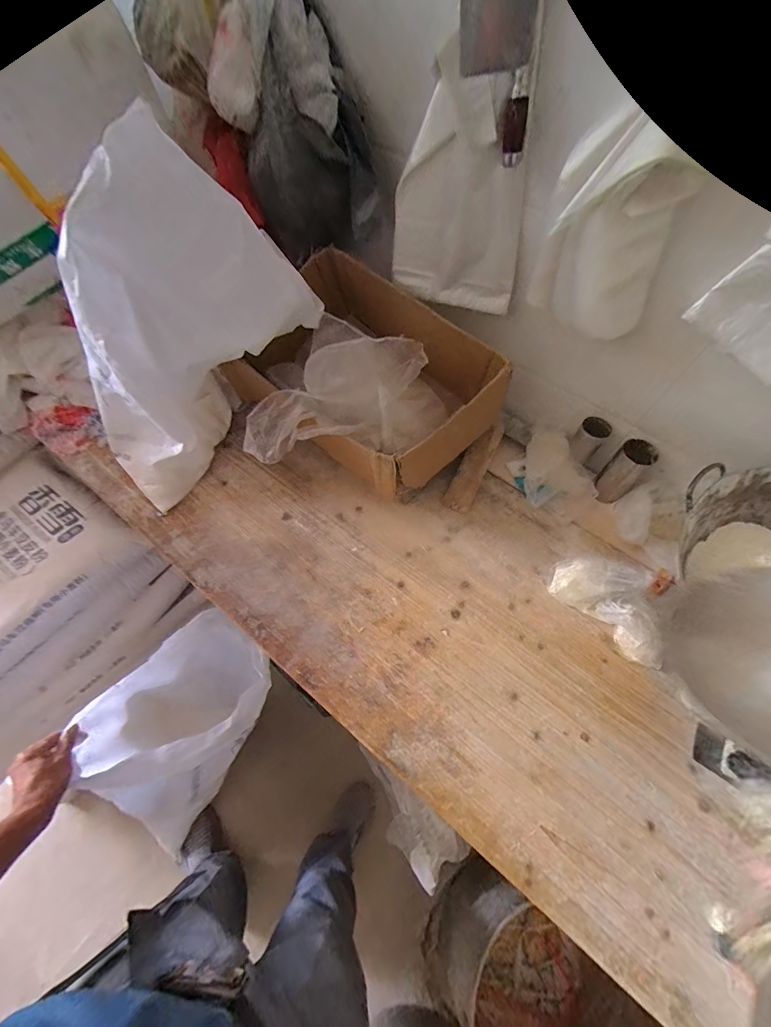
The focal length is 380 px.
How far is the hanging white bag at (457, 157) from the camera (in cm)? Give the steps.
Edges: (455, 32), (417, 297)
True size ≈ 49.7 cm
Apparent size = √((455 − 417)² + (297 − 32)²) = 268 px
Distance from the camera = focal length × true size / apparent size = 380 × 49.7 / 268 = 70.5 cm
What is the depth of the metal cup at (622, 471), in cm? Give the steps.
Edges: (648, 442), (600, 502)
True size ≈ 17.4 cm
Apparent size = √((648 − 600)² + (502 − 442)²) = 77 px
Distance from the camera = focal length × true size / apparent size = 380 × 17.4 / 77 = 85.9 cm
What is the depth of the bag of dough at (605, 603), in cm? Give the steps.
Edges: (551, 575), (660, 667)
True size ≈ 28.1 cm
Apparent size = √((660 − 551)² + (667 − 575)²) = 143 px
Distance from the camera = focal length × true size / apparent size = 380 × 28.1 / 143 = 74.7 cm
